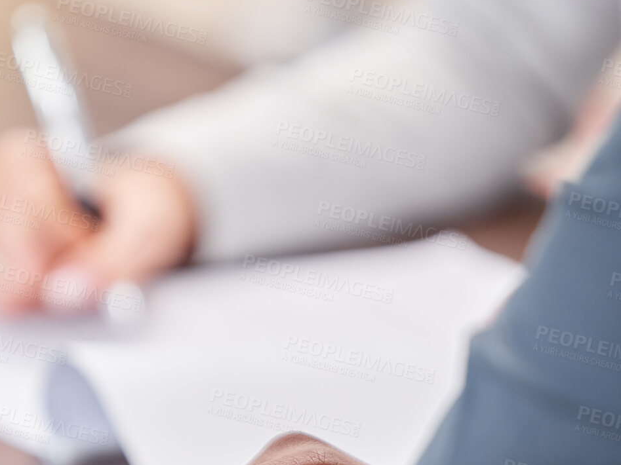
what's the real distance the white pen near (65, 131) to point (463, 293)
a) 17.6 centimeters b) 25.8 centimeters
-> a) 17.6 centimeters
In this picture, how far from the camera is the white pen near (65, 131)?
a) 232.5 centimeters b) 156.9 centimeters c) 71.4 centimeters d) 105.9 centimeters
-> c) 71.4 centimeters
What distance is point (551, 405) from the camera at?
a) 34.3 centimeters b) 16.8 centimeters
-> a) 34.3 centimeters
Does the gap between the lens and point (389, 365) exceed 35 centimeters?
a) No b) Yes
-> b) Yes
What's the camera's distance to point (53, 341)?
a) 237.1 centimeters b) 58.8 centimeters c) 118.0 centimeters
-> b) 58.8 centimeters
